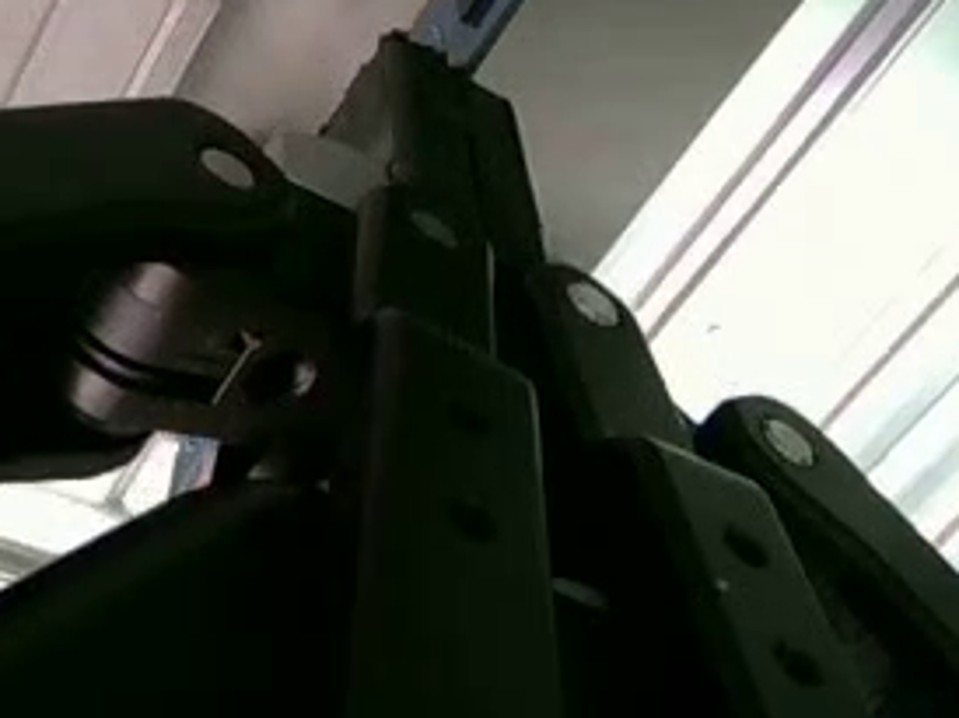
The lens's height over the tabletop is seven inches.
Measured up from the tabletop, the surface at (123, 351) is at three inches.
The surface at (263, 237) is three inches above the tabletop.
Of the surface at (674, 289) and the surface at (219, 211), the surface at (674, 289) is lower.
